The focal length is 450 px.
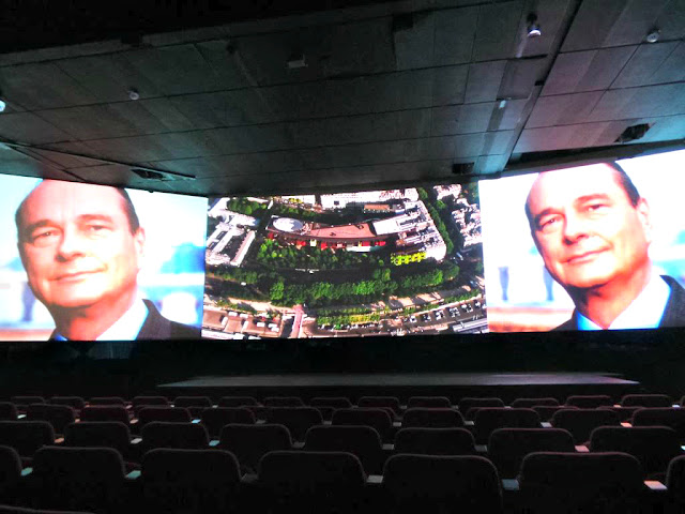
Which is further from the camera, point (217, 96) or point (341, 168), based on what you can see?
point (341, 168)

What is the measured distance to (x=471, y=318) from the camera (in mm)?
8352

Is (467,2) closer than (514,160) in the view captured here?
Yes

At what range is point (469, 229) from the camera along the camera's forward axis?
337 inches

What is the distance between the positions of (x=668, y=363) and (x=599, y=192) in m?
3.20

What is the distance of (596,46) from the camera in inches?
186

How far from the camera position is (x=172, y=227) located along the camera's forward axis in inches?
361

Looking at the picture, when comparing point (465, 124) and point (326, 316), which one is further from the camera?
point (326, 316)

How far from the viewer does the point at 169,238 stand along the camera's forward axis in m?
9.12

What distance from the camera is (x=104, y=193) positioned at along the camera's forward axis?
29.1 feet

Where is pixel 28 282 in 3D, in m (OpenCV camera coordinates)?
(-5.96, 0.48, 8.59)

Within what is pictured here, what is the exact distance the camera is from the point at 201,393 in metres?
7.27

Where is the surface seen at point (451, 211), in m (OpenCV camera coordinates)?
(2.10, -0.88, 8.74)

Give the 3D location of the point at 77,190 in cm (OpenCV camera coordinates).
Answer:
(-512, -129, 876)

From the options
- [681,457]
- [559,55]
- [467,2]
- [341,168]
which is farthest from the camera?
[341,168]

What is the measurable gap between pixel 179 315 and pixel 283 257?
2.34 m

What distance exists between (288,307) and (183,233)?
2.62 m

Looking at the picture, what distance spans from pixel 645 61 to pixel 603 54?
623mm

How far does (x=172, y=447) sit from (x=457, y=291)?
6399mm

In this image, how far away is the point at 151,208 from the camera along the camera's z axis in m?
9.15

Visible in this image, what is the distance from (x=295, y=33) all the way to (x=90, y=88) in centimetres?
266

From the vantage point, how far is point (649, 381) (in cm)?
788

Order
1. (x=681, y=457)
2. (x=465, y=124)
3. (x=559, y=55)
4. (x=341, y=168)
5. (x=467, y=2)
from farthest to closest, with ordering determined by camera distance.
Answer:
(x=341, y=168)
(x=465, y=124)
(x=559, y=55)
(x=467, y=2)
(x=681, y=457)
